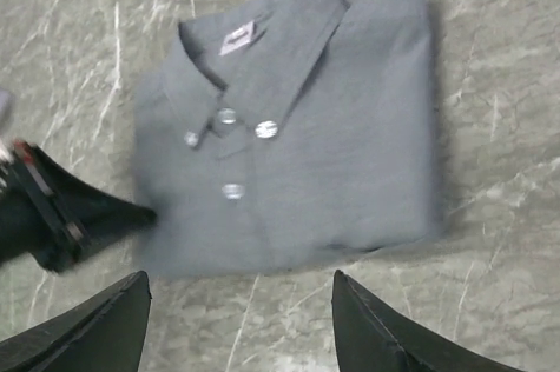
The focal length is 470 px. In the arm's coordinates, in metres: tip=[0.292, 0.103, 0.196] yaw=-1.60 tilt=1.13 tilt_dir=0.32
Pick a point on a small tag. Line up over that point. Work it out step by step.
Small tag: pixel (236, 40)
Going straight down, the gripper lands at: (417, 289)
Error right in the picture ≈ -0.130 m
Error up in the picture ≈ 0.204 m
Picture right, in the arm's axes = (cos(yaw), sin(yaw)) = (cos(-1.60), sin(-1.60)) = (-0.029, -1.000)
Picture up, in the arm's axes = (-sin(yaw), cos(yaw)) = (1.000, -0.029)
Move = error right * picture right + error up * picture up = -0.130 * (-0.029, -1.000) + 0.204 * (1.000, -0.029) = (0.208, 0.124) m
Goal = tip + move = (0.292, 0.103) + (0.208, 0.124) = (0.500, 0.227) m
Length of the move = sqrt(0.208^2 + 0.124^2) = 0.242 m
Lined up before the move (within 0.02 m)? 0.242 >= 0.02, so no
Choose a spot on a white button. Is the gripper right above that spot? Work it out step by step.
White button: pixel (267, 128)
Going straight down, the gripper lands at: (417, 289)
Error right in the picture ≈ -0.103 m
Error up in the picture ≈ 0.123 m
Picture right, in the arm's axes = (cos(yaw), sin(yaw)) = (cos(-1.60), sin(-1.60)) = (-0.029, -1.000)
Picture up, in the arm's axes = (-sin(yaw), cos(yaw)) = (1.000, -0.029)
Move = error right * picture right + error up * picture up = -0.103 * (-0.029, -1.000) + 0.123 * (1.000, -0.029) = (0.126, 0.099) m
Goal = tip + move = (0.292, 0.103) + (0.126, 0.099) = (0.418, 0.202) m
Length of the move = sqrt(0.126^2 + 0.099^2) = 0.160 m
Lined up (within 0.02 m)? 0.160 >= 0.02, so no
